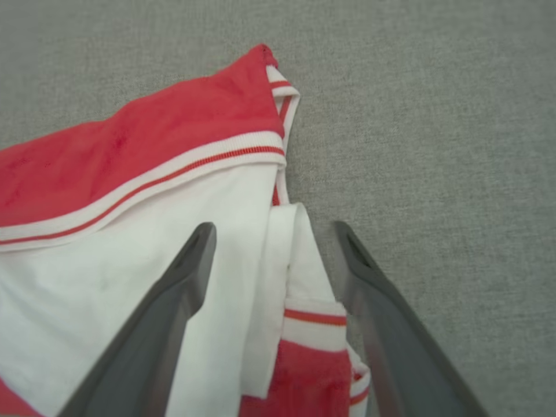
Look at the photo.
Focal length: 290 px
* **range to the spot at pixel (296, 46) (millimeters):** 158
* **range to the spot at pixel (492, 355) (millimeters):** 110
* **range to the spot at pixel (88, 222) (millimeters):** 129
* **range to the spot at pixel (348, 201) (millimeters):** 131
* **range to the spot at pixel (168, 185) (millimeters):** 122
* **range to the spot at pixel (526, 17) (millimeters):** 151
